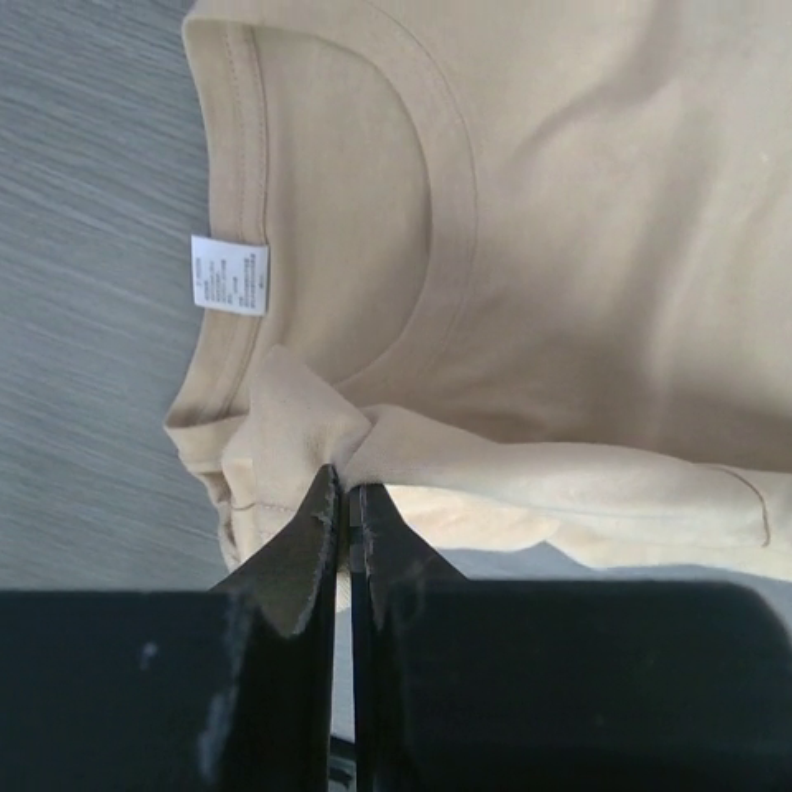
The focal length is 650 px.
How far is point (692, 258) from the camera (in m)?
0.247
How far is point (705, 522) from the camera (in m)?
0.261
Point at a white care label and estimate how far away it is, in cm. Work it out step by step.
Position in the image: (228, 271)
Endpoints: (193, 271), (268, 282)
Apparent span = sqrt((268 - 193)**2 + (282 - 271)**2) = 76 px
Physical span ~ 3.1 cm
Distance = focal length * physical span / apparent span = 650 * 3.1 / 76 = 26.5 cm
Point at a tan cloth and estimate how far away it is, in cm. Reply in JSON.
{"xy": [578, 238], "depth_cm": 24.8}
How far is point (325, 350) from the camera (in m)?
0.278
